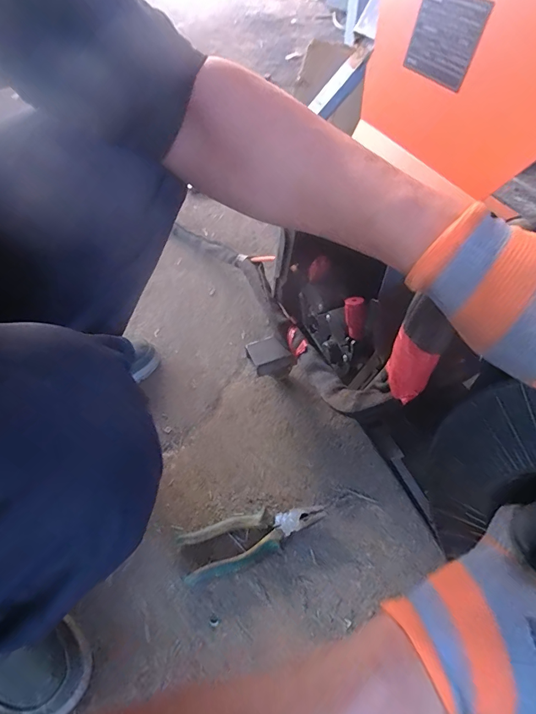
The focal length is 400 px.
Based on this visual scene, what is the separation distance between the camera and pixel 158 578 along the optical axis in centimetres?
51.1

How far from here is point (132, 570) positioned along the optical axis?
0.515m

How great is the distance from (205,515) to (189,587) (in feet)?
0.297

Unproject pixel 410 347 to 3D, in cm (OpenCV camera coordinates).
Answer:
(11.7, -0.8, 32.9)

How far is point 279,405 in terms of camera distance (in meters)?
0.678

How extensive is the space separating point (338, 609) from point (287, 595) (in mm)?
64

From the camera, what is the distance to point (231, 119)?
11.24 inches

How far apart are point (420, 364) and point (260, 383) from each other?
16.14 inches

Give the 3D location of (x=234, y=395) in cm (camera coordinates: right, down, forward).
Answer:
(-5.8, 6.8, 70.1)

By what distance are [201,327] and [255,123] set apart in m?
0.570

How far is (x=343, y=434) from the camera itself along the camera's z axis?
64.2cm

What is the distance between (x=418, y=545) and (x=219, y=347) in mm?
470

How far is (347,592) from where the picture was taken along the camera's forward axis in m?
0.504

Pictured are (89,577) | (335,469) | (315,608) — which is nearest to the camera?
(89,577)

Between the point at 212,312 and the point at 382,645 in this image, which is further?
the point at 212,312

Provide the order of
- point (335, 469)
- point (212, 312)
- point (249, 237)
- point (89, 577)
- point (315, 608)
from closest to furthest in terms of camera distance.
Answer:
point (89, 577) → point (315, 608) → point (335, 469) → point (212, 312) → point (249, 237)

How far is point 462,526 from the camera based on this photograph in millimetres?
346

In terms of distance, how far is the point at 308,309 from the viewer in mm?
595

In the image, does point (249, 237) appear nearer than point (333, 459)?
No

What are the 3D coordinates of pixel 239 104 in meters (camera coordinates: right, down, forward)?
(-0.020, -0.178, 0.280)

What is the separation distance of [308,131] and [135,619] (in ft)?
1.811

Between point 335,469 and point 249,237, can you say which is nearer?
point 335,469

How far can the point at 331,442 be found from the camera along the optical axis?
63.7 centimetres
